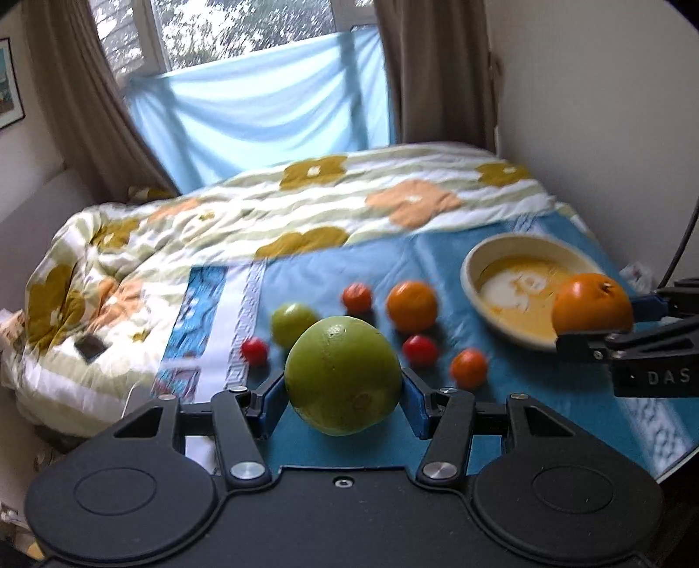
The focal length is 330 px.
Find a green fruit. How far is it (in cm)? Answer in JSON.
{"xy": [343, 379], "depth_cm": 12.0}
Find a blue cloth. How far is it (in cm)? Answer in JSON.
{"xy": [314, 97], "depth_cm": 137.9}
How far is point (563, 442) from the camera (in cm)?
6.3
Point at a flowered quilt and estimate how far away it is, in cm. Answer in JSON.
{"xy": [112, 275], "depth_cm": 91.1}
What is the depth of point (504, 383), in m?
0.284
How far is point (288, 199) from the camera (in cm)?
109.2
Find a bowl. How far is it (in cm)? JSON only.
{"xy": [498, 247], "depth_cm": 40.4}
